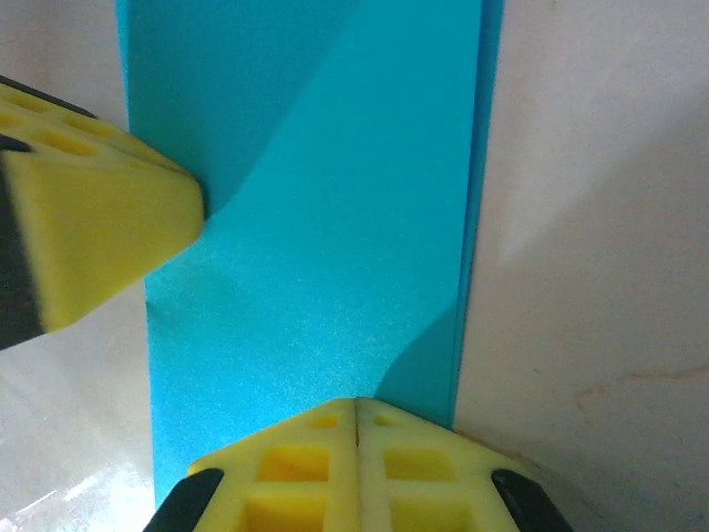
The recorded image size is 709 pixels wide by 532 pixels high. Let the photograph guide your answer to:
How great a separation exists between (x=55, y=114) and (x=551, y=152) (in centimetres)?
10.8

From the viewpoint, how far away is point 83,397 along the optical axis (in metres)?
0.172

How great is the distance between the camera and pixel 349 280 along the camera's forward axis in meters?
0.089

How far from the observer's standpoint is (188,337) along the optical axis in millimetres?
122

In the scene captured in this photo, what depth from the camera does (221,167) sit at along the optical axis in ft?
0.340

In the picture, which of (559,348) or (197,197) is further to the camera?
(197,197)

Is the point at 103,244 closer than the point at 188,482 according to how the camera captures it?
No

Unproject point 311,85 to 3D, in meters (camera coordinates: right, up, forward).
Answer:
(-0.008, 0.035, 0.085)

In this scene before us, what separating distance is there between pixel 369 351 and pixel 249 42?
2.75 inches

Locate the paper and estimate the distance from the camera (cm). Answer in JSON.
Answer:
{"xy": [332, 223], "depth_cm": 8.8}

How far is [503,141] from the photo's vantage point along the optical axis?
68 mm

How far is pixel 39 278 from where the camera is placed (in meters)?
0.078

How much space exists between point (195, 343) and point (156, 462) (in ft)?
0.182

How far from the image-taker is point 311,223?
9.1 cm

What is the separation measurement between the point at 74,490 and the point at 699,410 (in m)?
0.234

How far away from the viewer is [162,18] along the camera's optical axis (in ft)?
0.349

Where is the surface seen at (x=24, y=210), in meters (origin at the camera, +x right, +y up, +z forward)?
(-0.055, 0.009, 0.073)
